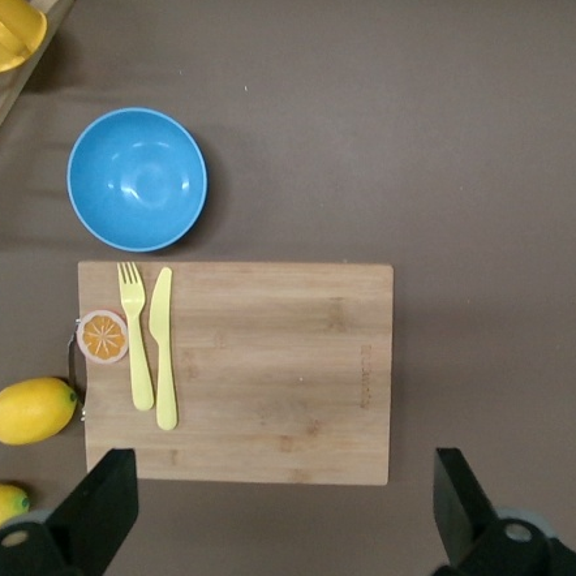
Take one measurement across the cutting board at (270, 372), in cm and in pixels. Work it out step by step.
Physical size ≈ 32.2 cm
Endpoints: (87, 368), (389, 375)
Size in the image = √((389 − 87)² + (375 − 368)²) = 302 px
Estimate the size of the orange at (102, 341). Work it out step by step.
Physical size ≈ 5.6 cm
Endpoints: (102, 310), (102, 362)
Size in the image = 362 − 310 = 52 px
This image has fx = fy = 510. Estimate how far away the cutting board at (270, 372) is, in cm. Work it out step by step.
Distance from the camera = focal length × physical size / size in the image = 510 × 32.2 / 302 = 54.4 cm
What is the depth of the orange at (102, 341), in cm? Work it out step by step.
Distance from the camera = focal length × physical size / size in the image = 510 × 5.6 / 52 = 54.9 cm
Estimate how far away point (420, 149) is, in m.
0.518
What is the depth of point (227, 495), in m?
0.561
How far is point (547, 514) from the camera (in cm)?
55.2
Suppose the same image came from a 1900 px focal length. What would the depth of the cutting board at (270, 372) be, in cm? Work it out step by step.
Distance from the camera = focal length × physical size / size in the image = 1900 × 32.2 / 302 = 202.6 cm
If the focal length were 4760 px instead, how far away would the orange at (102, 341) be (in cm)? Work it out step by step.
Distance from the camera = focal length × physical size / size in the image = 4760 × 5.6 / 52 = 512.6 cm
